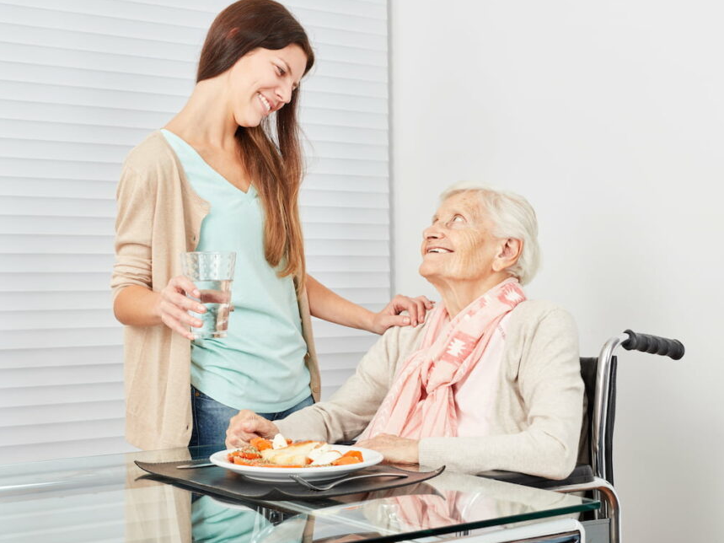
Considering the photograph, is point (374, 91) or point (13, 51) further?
point (374, 91)

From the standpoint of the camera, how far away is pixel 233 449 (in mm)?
1449

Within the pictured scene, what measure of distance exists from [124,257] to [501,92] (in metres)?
1.44

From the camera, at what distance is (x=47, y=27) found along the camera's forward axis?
2.60 m

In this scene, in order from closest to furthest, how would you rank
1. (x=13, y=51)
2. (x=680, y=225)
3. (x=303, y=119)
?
1. (x=680, y=225)
2. (x=13, y=51)
3. (x=303, y=119)

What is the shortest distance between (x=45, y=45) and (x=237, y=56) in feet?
3.21

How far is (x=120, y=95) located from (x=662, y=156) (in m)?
1.63

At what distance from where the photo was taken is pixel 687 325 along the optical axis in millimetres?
2088

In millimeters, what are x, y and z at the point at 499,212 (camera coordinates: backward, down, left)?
(-1979, -136, -314)

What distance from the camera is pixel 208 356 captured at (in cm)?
185

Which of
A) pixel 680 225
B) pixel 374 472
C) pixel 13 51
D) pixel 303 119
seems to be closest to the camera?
pixel 374 472

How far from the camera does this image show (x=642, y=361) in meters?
2.21

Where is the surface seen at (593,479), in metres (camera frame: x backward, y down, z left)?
(-1.56, 0.37, -0.42)

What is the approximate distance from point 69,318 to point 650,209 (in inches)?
67.1

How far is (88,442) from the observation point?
2.67 m

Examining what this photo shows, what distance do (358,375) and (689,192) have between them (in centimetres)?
92

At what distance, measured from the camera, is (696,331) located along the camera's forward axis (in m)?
2.06

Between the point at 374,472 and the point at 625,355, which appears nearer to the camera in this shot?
the point at 374,472

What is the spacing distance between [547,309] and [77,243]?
153 centimetres

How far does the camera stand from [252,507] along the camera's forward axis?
1.04 m

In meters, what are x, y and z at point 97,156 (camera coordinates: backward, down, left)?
(-2.68, -0.36, 0.82)

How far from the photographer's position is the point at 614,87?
233cm
